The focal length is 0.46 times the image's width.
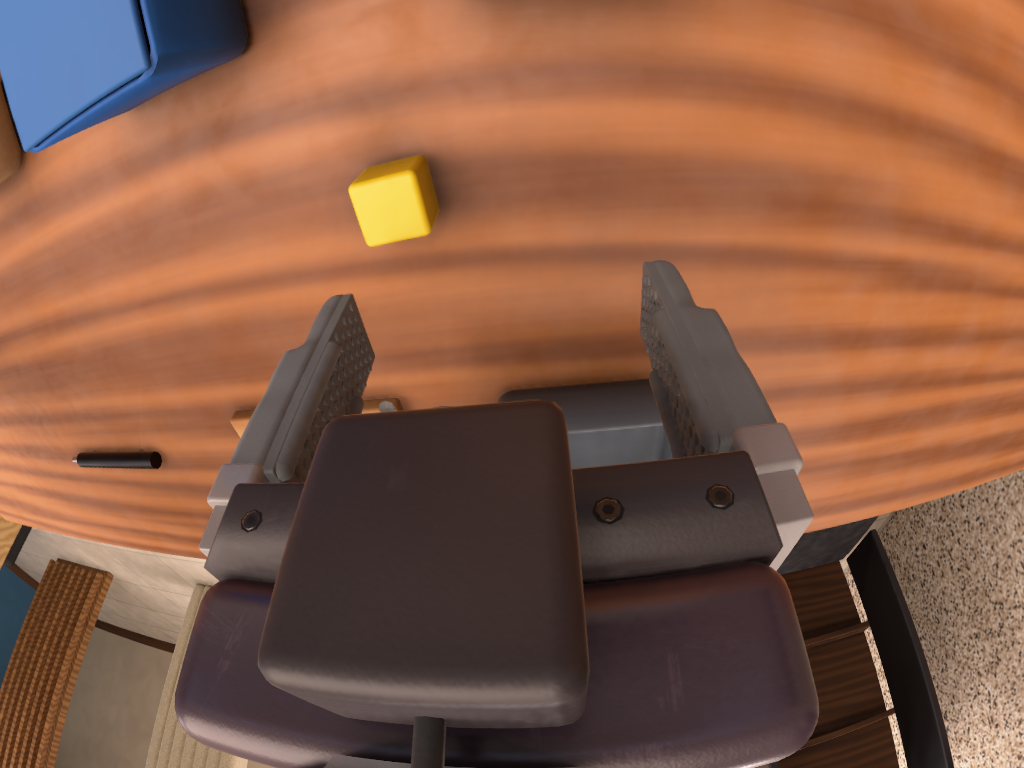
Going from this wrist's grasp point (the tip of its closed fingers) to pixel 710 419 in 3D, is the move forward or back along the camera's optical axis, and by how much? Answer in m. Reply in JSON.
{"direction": "back", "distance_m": 0.064}

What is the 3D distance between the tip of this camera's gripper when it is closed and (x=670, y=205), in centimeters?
11.3

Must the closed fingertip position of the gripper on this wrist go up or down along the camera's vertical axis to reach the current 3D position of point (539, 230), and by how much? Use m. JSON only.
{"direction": "up", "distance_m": 0.049}

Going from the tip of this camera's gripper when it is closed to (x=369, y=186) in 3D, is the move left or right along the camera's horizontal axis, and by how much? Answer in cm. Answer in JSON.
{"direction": "left", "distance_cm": 5.3}

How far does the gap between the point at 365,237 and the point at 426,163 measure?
0.042 m

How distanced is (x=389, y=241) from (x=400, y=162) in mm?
36

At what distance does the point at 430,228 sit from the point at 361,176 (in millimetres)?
38

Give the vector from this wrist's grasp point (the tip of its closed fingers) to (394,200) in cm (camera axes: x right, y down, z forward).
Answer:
(-4.3, -4.9, 2.1)

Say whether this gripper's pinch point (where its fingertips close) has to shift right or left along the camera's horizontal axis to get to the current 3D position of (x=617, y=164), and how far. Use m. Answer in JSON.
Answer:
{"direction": "right", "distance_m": 0.052}

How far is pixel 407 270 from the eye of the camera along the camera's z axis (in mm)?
232

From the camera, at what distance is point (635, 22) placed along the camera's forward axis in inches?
5.96

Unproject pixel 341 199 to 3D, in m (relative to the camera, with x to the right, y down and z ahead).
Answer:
(-0.082, -0.088, 0.205)

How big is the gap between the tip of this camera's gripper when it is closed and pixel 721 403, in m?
0.084

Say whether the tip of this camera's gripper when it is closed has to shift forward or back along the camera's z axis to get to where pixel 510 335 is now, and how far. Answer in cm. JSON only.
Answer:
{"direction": "forward", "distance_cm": 10.3}

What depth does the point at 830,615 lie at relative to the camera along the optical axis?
5.528ft

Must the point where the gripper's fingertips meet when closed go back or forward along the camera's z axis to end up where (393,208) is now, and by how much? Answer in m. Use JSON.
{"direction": "forward", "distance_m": 0.024}

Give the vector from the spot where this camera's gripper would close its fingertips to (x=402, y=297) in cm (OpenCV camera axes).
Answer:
(-5.3, -2.1, 8.7)

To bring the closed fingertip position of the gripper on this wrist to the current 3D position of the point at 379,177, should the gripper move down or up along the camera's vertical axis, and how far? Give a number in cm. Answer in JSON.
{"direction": "up", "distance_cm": 5.8}

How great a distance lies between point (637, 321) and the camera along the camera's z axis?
0.252m

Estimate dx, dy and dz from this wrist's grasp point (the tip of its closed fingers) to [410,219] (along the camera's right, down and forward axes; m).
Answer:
(-0.037, -0.043, 0.027)
